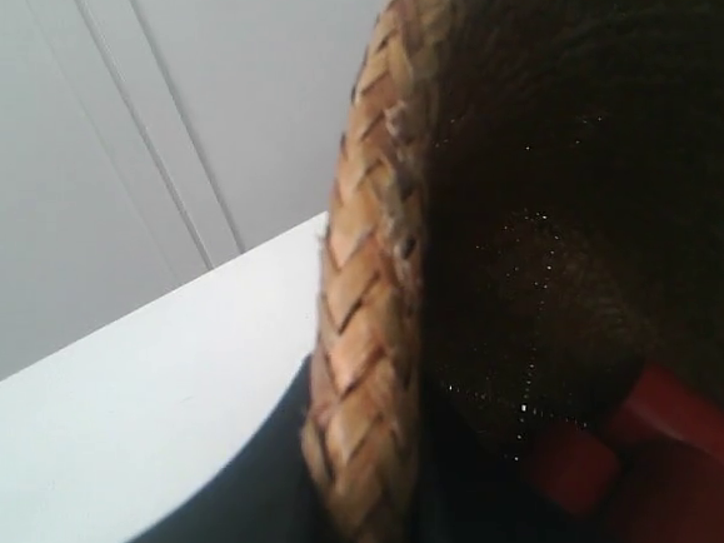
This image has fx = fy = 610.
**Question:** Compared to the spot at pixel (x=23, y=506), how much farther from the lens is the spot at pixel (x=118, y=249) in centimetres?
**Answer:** 11.0cm

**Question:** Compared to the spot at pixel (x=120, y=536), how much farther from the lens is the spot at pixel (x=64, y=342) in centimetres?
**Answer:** 16.8cm

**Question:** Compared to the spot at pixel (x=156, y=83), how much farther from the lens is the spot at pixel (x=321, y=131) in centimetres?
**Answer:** 10.7cm

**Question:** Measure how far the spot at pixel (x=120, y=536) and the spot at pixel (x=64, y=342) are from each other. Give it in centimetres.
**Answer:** 23.5cm

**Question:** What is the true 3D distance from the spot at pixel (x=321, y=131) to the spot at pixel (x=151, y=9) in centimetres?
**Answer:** 19.7cm

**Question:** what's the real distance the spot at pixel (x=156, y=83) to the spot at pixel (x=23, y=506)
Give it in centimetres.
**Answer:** 34.1cm

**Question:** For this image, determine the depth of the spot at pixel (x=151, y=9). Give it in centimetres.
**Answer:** 47.5cm

